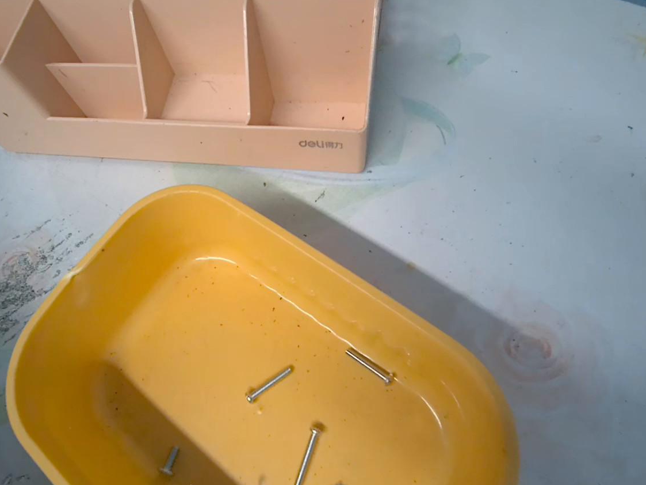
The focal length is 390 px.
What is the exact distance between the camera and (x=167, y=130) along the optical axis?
296mm

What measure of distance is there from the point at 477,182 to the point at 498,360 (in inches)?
4.99

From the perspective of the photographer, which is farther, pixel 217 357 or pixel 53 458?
pixel 217 357

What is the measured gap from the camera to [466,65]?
14.41 inches

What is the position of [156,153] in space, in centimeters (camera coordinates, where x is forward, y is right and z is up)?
(32.2, -14.1, 6.9)

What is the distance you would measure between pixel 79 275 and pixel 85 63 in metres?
0.165

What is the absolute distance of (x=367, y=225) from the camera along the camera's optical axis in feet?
0.984

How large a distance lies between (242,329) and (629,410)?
0.242 meters

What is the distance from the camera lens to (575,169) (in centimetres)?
31.6

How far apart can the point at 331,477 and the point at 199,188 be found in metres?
0.183

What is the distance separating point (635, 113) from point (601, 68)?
0.157 ft

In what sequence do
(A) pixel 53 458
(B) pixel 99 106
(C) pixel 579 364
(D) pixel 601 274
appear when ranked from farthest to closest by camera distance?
(B) pixel 99 106 > (D) pixel 601 274 > (C) pixel 579 364 > (A) pixel 53 458

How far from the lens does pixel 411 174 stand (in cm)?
31.8

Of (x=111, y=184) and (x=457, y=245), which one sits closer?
(x=457, y=245)

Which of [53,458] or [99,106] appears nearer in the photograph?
[53,458]

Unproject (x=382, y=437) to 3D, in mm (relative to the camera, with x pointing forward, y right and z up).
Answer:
(233, 36, -112)

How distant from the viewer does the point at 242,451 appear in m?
0.230

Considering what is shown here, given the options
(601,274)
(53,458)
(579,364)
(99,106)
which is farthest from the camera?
(99,106)

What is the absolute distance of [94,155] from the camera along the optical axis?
33.3 cm

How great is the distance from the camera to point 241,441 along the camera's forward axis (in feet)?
0.764

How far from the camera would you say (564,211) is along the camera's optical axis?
301mm

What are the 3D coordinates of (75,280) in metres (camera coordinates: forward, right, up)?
(0.215, -0.147, -0.021)

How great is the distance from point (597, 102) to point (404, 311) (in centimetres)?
26.4
